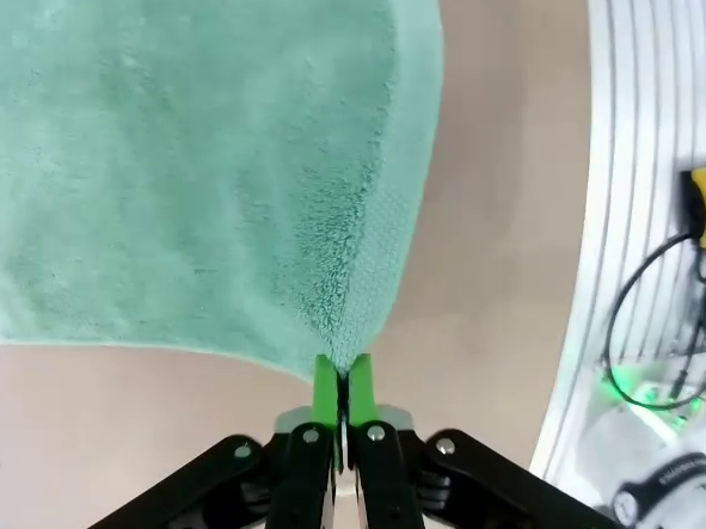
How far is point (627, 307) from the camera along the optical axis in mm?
400

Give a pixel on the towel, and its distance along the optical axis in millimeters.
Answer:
(194, 151), 210 millimeters

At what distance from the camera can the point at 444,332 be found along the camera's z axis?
9.90 inches

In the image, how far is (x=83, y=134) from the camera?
204 millimetres

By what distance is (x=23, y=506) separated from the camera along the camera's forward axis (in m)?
0.307

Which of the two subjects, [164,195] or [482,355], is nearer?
[164,195]

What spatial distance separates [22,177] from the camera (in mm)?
213

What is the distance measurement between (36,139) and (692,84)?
57.6 centimetres

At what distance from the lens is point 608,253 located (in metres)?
0.382

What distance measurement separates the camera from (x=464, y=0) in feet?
0.637

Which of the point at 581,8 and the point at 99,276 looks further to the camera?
the point at 99,276

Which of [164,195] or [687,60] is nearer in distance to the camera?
[164,195]

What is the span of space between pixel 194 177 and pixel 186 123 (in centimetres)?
2.9

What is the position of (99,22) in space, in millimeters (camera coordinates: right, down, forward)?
(-139, -134, 184)

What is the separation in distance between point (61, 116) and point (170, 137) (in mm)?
74

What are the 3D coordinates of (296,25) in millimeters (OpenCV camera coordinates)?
(-27, -117, 190)

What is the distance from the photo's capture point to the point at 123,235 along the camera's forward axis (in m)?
0.223

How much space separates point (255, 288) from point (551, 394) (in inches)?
8.19
